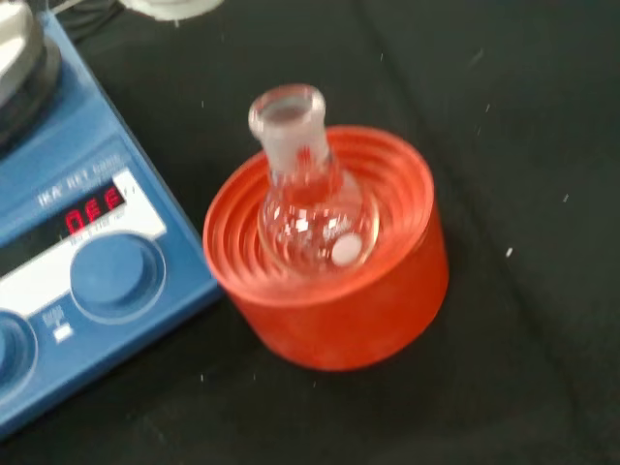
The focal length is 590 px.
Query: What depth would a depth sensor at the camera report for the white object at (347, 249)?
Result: 22.0 cm
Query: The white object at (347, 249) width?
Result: 1.4 cm
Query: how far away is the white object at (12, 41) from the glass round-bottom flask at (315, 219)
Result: 20.2 cm
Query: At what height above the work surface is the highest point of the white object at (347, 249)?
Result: 4.6 cm
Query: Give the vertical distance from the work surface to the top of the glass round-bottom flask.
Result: 9.2 cm
